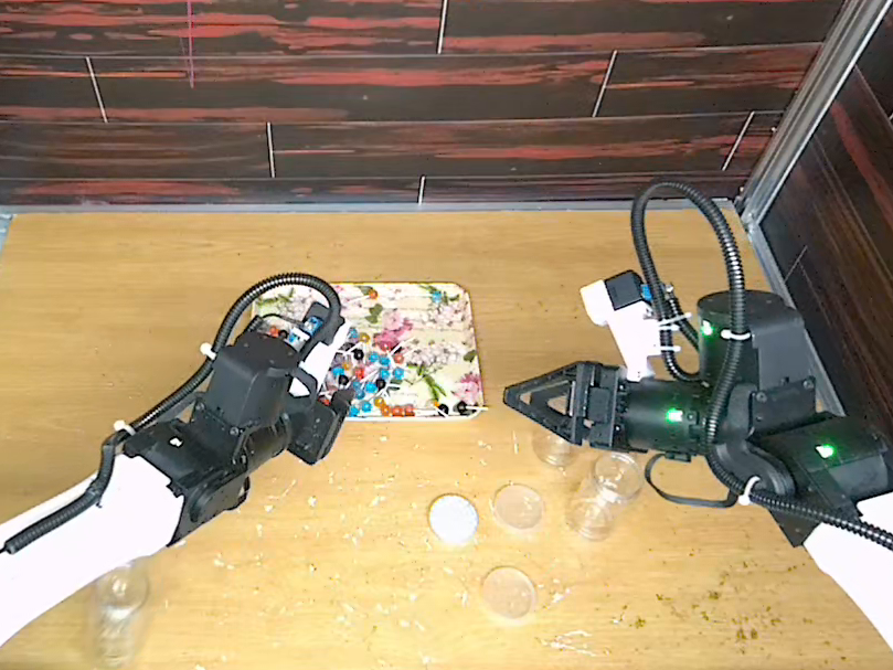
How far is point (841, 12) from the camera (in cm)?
99.8
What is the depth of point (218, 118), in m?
1.116
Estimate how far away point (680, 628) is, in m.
0.845
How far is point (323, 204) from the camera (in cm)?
123.4
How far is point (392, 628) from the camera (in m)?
0.845
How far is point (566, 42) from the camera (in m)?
1.015
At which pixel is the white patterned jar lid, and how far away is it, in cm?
(454, 521), 90.7 cm
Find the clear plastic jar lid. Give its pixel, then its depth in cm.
(518, 508), 92.6 cm
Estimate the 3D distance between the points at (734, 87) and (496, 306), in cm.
43.3
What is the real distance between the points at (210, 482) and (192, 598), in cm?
32.6
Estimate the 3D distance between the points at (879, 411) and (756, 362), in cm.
58.8
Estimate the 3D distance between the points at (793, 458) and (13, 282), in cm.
97.8
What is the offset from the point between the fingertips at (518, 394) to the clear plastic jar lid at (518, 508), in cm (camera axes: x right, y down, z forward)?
4.8, 15.7, 20.3
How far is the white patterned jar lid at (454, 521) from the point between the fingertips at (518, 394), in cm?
25.0
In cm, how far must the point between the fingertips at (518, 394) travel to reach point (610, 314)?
11.3
